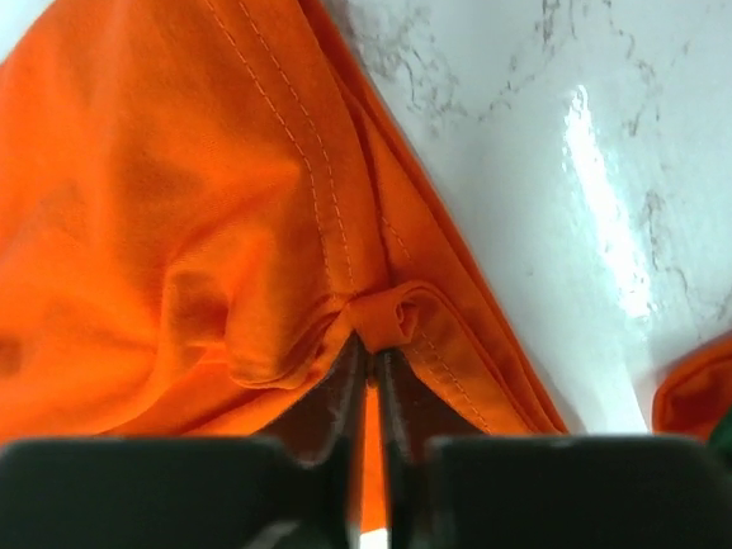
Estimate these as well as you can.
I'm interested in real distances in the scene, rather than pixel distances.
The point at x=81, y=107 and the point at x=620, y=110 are fourteen centimetres apart.
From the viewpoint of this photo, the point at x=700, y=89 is eleven centimetres away.
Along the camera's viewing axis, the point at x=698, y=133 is eleven centimetres out.
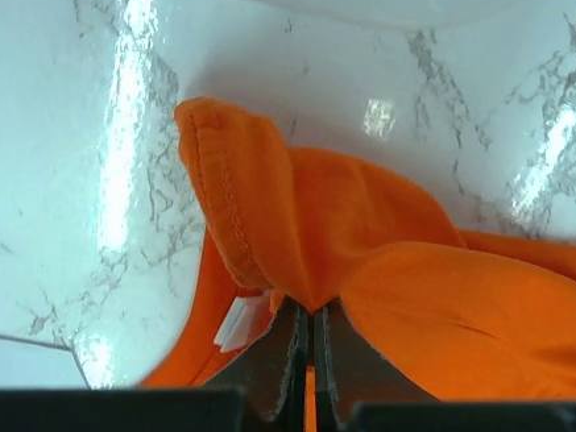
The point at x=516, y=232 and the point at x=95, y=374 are twenty centimetres apart.
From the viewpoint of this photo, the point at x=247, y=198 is fifteen centimetres away.
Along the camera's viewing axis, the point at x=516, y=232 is twenty-three centimetres out.
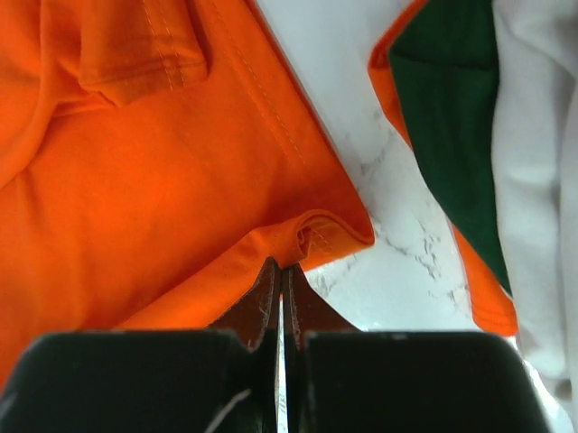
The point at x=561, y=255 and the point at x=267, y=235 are eleven centimetres apart.
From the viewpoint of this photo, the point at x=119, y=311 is twenty-three centimetres away.
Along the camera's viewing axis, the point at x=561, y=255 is eleven centimetres out.
